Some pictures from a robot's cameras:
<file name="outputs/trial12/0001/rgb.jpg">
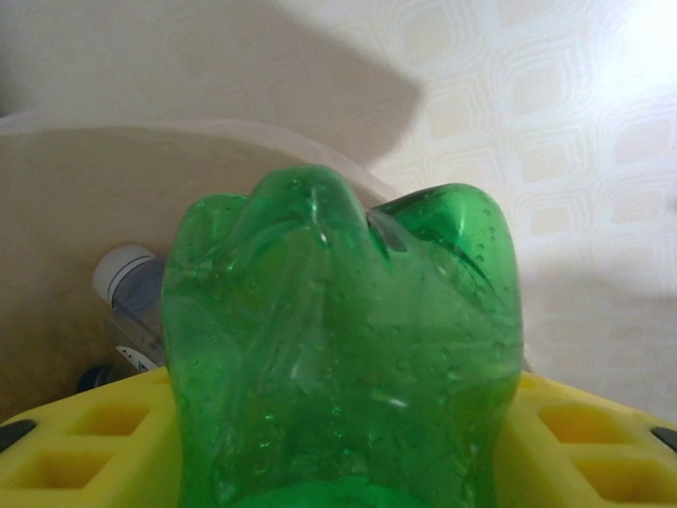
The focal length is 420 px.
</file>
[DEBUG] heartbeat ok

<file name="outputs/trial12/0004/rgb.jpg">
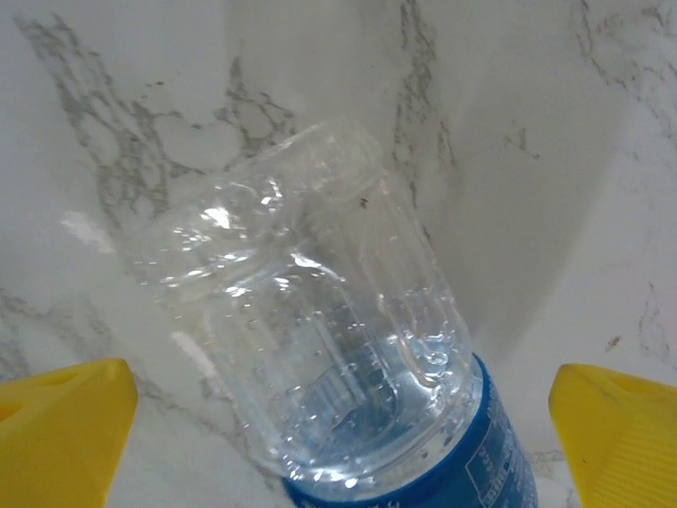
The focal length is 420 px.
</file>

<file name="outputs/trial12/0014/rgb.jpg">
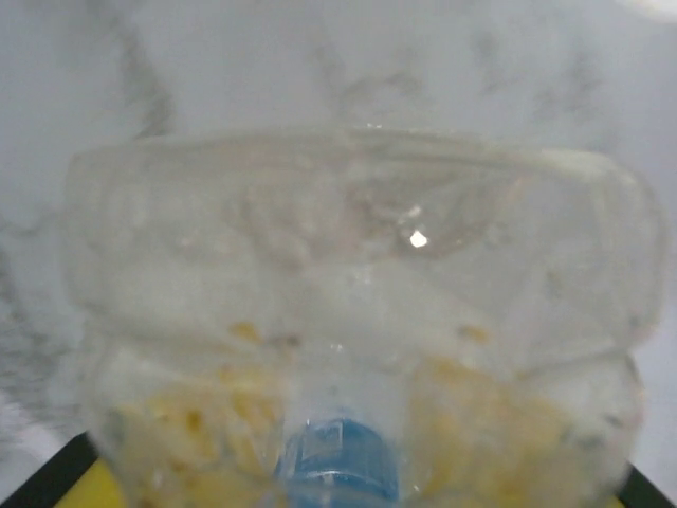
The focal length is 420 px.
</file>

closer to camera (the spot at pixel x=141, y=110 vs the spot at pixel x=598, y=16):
spot at pixel x=141, y=110
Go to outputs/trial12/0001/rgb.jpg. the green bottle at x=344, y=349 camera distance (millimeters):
63
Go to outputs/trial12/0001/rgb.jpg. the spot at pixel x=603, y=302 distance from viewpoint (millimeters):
315
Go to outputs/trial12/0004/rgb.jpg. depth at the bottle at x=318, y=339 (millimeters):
143
